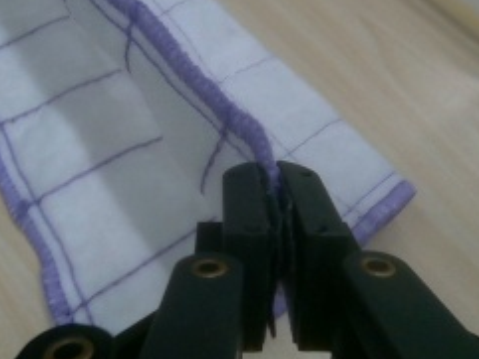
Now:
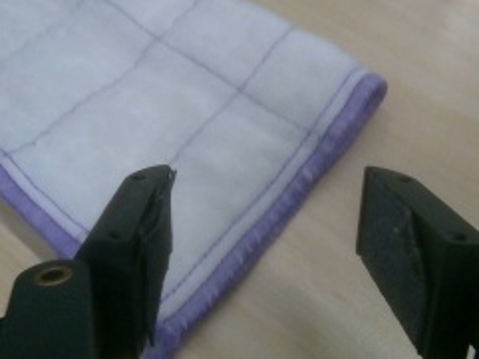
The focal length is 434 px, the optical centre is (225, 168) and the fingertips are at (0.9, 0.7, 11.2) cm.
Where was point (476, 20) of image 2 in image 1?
out of view
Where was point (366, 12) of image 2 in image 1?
[400, 120]
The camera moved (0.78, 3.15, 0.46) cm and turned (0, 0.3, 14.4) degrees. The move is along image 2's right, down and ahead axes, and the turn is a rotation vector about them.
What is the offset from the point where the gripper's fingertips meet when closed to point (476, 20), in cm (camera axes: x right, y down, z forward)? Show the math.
Same point in image 1: out of view, so can't triangulate
Depth by eye ≈ 20.3 cm
Right of the camera = (x - centre x) · depth / focal length = (476 - 225) · 20.3 / 434 = 11.7 cm
Down from the camera = (y - centre y) · depth / focal length = (20 - 168) · 20.3 / 434 = -6.9 cm
Offset = (right, down, depth) - fingertips = (11.7, -6.9, 20.3) - (0.9, 0.7, 11.2) = (10.8, -7.6, 9.1) cm
Between the fingers? no
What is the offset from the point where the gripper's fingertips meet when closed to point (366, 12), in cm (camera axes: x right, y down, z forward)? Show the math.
Same point in image 1: (400, 120)
Lens distortion: small
Corrected for the turn = (400, 120) rotated by (0, -0.3, -14.4) degrees = (380, 78)
Disparity in y = 78 - 12 = 66 px
Pixels from centre = 78 - 168 = -90 px
Depth = (focal length · move down - pixels from centre · move ahead) / disparity = (434 · 3.15 - (-90) · 0.46) / 66 = (1367.1 - (-41.4)) / 66 = 1408.5 / 66 = 21.3 cm
Right of the camera = (x - centre x) · depth / focal length = (366 - 225) · 21.3 / 434 = 6.9 cm
Down from the camera = (y - centre y) · depth / focal length = (12 - 168) · 21.3 / 434 = -7.7 cm
Offset = (right, down, depth) - fingertips = (6.9, -7.7, 21.3) - (0.9, 0.7, 11.2) = (6.0, -8.4, 10.1) cm
Between the fingers? no
